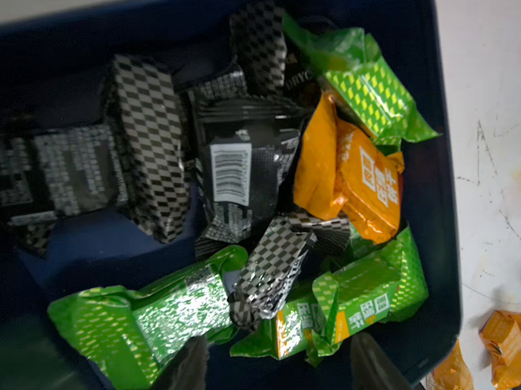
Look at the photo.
Judged by distance to the camera, the orange packet at (x=514, y=347) versus the green packet at (x=342, y=54) is farther.
In this photo, the way the green packet at (x=342, y=54) must go, left or right, to reach the orange packet at (x=514, y=347) is right.
Considering only the image's vertical axis, the way the orange packet at (x=514, y=347) lies from the green packet at (x=342, y=54) is down.
